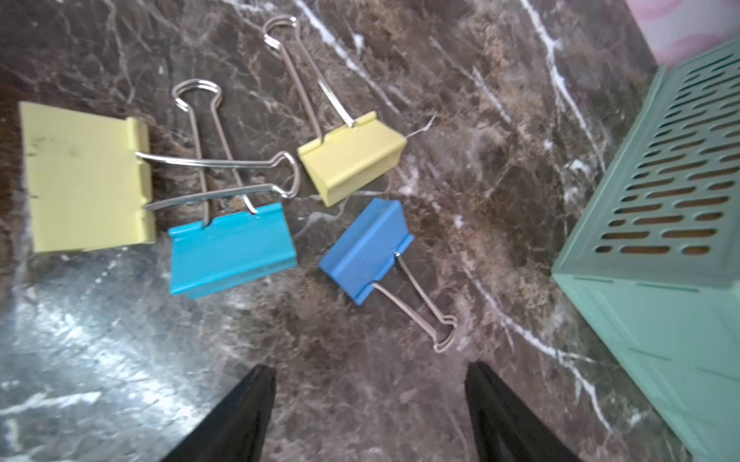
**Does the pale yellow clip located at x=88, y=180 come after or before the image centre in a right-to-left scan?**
after

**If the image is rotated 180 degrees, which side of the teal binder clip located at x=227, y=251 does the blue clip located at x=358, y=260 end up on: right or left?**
left

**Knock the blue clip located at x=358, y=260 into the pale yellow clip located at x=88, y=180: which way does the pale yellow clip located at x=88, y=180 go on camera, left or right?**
left

